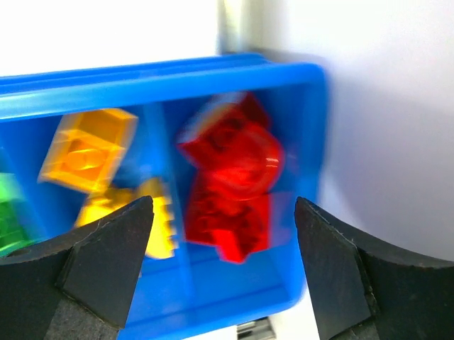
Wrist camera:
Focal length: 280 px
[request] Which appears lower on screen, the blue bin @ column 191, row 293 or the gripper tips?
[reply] The blue bin @ column 191, row 293.
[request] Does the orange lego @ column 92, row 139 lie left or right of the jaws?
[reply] left
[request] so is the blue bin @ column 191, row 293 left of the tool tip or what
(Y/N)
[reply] Y.
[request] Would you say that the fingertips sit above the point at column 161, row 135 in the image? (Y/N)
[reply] N.
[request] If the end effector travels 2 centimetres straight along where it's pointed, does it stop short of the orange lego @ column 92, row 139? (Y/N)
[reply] Y.
